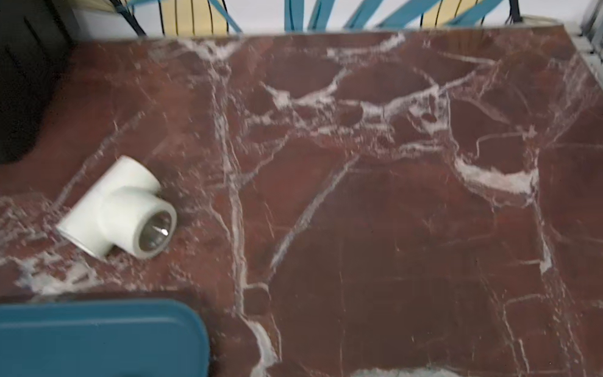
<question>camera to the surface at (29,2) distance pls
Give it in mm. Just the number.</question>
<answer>371</answer>
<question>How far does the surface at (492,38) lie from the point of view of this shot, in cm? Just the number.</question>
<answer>40.7</answer>
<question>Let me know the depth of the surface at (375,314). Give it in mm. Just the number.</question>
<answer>262</answer>
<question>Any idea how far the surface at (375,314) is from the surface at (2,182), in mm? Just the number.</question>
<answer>308</answer>
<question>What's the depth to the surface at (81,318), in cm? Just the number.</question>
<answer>27.5</answer>
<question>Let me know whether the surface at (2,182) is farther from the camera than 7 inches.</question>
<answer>Yes</answer>
